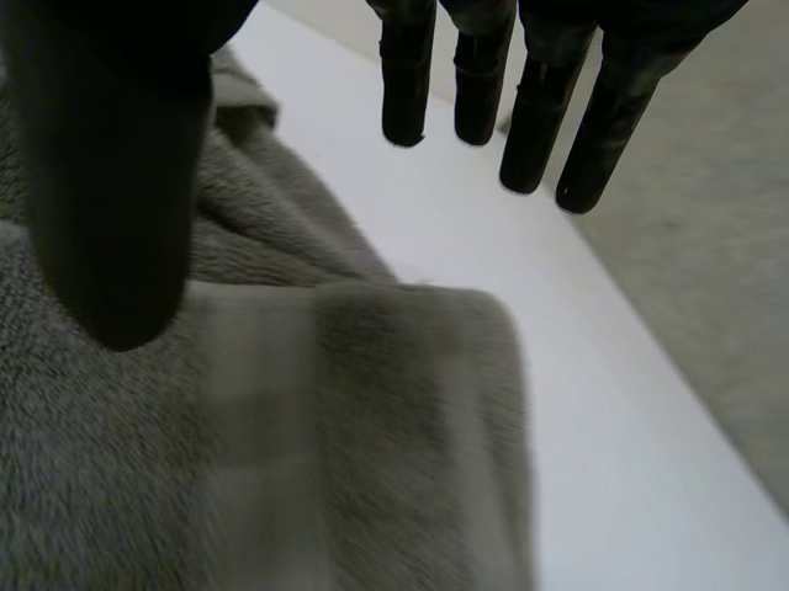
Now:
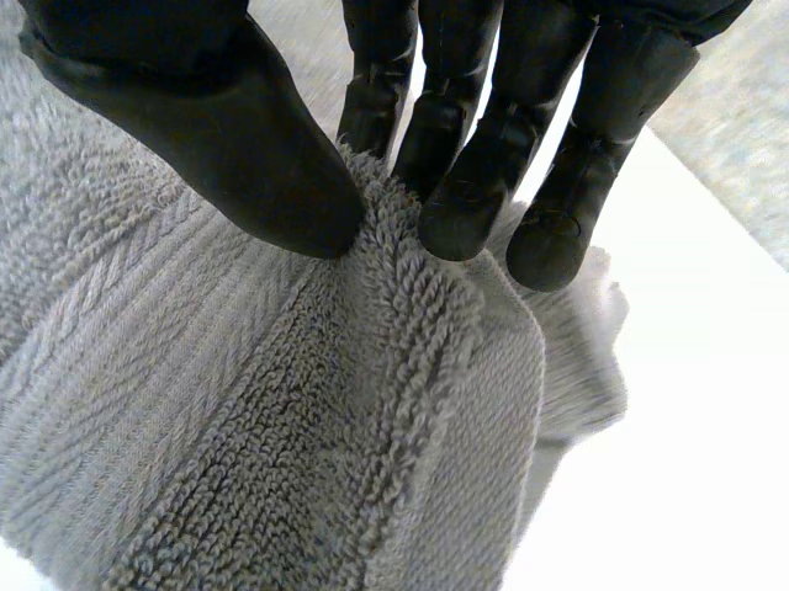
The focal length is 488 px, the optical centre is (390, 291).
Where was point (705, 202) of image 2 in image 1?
out of view
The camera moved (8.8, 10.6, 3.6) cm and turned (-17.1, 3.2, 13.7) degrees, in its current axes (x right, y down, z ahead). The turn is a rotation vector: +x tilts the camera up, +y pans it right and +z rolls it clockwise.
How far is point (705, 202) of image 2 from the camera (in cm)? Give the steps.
In image 1: out of view, so can't triangulate
Depth ≈ 43.6 cm
